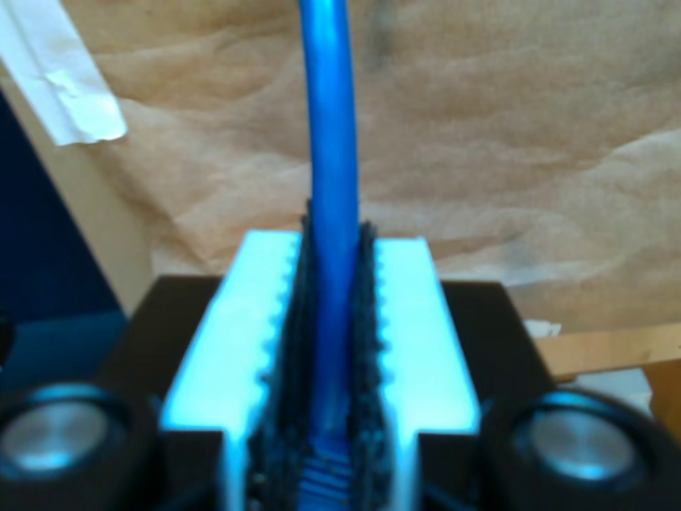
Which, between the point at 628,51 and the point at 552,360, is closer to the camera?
the point at 628,51

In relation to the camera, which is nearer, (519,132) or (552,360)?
(519,132)

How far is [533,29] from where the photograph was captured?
297 millimetres

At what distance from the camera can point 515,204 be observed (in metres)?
0.363

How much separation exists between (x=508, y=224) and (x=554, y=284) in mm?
57

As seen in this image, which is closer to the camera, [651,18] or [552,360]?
[651,18]

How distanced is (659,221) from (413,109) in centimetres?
16.1

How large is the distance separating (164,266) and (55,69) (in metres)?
0.127

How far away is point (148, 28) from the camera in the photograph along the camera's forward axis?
28.8 cm

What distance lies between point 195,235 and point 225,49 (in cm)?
11.0

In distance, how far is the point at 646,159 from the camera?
0.346m

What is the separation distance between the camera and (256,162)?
33.3 cm

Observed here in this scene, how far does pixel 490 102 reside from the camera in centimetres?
32.2

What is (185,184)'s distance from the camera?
0.340 meters

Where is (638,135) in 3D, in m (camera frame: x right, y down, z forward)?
(0.150, -0.061, 0.337)

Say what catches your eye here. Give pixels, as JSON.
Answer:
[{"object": "cable", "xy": [328, 213]}]

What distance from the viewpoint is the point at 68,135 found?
1.065 ft

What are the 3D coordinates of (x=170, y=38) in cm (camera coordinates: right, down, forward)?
(-7.9, -9.6, 29.1)
